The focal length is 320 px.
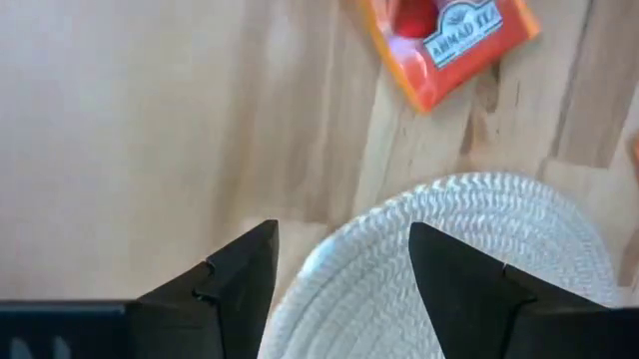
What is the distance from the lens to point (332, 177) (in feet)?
0.427

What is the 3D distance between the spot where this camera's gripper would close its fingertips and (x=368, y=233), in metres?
0.026

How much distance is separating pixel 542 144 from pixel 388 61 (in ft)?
0.284

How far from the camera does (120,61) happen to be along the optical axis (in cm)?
10.6

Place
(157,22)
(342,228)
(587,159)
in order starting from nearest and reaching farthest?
(157,22), (342,228), (587,159)

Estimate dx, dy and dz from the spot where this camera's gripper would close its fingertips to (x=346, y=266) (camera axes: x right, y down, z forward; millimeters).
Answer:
(0, 16, 25)

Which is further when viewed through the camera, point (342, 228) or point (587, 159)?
point (587, 159)

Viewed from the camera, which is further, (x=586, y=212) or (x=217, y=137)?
(x=586, y=212)

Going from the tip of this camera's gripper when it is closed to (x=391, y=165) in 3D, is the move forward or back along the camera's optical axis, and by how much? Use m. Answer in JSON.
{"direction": "forward", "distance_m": 0.025}

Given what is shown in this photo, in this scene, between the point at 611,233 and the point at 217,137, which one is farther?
the point at 611,233

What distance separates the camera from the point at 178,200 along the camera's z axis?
11.9 centimetres

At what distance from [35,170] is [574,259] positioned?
23.5cm

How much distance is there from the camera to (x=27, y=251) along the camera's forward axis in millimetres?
111

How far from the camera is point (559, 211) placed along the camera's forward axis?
155mm

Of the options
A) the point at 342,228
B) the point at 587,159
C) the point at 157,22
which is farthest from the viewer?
the point at 587,159

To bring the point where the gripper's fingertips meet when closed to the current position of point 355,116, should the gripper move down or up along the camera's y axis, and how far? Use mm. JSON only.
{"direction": "up", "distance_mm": 45}

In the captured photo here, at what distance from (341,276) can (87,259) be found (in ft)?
0.313

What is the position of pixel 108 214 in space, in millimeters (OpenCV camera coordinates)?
(-76, 11, 114)

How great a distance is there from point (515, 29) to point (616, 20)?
0.061 metres

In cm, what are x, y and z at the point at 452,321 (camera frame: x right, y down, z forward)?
(3.3, 3.5, 8.0)

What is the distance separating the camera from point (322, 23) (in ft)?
0.387

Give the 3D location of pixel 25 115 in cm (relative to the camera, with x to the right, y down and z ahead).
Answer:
(-9.5, -2.2, 10.3)

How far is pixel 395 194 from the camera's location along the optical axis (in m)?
0.137

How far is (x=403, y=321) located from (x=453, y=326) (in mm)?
71

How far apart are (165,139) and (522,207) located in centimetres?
15.5

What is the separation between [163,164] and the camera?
0.115 meters

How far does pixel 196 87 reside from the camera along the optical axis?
0.113 meters
